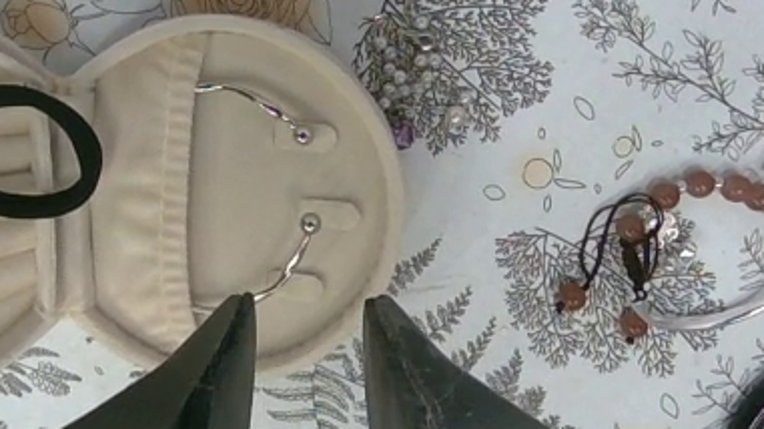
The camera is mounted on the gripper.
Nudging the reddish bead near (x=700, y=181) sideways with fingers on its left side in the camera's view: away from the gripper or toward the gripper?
away from the gripper

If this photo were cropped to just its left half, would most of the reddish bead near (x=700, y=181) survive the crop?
no

